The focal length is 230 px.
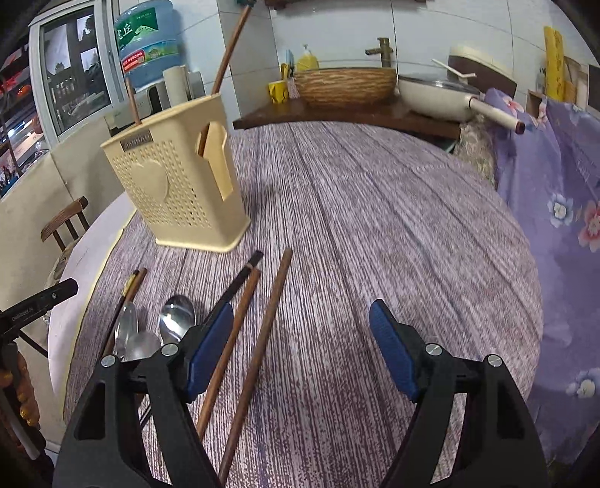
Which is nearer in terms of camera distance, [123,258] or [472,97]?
[123,258]

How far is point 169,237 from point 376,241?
0.243m

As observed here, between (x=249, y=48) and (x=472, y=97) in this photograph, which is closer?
(x=472, y=97)

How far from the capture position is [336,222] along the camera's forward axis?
0.257 m

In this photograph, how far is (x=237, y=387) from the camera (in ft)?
0.464

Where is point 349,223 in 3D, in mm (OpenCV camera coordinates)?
(55, -23, 254)

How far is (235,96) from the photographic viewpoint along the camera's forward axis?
765mm

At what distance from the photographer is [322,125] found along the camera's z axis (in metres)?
0.546

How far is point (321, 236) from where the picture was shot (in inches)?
9.61

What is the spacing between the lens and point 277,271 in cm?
21.9

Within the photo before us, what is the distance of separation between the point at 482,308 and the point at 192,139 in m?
0.282

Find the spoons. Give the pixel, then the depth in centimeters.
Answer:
(176,320), 16.3 centimeters

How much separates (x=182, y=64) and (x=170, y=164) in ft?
3.027

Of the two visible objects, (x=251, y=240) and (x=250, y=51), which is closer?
(x=251, y=240)

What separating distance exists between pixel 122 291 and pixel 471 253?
0.401 m

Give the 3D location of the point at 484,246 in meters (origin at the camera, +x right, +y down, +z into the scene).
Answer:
(0.204, 0.003, 0.199)

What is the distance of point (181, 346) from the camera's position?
7.2 cm

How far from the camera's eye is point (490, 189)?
0.268 metres
